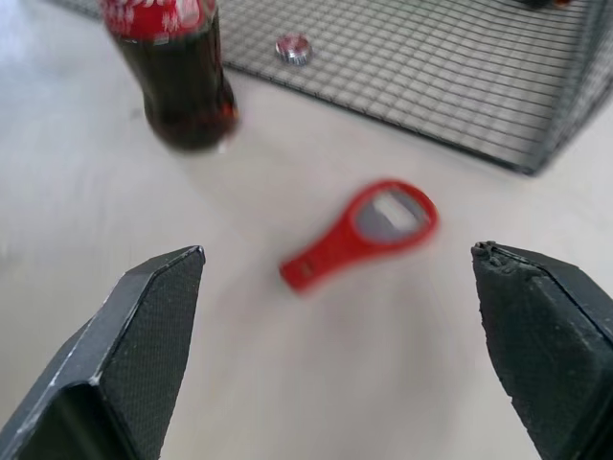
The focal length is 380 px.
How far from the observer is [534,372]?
0.071 m

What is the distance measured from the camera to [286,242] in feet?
0.615

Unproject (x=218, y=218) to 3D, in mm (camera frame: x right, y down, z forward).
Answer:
(-43, -6, 198)

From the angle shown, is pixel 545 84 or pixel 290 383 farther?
pixel 545 84

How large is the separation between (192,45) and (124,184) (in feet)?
0.280

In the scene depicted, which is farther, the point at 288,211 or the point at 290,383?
the point at 288,211

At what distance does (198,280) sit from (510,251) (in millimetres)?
76

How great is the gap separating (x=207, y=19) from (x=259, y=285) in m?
0.127

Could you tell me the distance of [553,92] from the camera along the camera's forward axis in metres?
0.258

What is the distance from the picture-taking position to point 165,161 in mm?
224

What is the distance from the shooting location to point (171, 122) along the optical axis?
21.1 centimetres

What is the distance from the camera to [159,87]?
19.4 centimetres

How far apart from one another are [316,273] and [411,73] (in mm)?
178

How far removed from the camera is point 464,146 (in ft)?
0.742

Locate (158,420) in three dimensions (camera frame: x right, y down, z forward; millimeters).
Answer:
(-27, 35, 70)

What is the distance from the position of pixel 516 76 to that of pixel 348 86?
0.122 meters

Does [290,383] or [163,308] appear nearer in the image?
[163,308]

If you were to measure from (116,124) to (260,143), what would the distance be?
0.095 m

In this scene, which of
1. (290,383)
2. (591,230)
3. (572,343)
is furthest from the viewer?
(591,230)

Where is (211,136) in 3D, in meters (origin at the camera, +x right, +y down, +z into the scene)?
(-0.053, -0.055, 0.223)

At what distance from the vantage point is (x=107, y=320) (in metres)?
0.063

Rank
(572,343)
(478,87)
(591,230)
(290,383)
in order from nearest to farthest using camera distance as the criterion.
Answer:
(572,343) → (290,383) → (591,230) → (478,87)

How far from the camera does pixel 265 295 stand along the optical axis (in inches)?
6.69
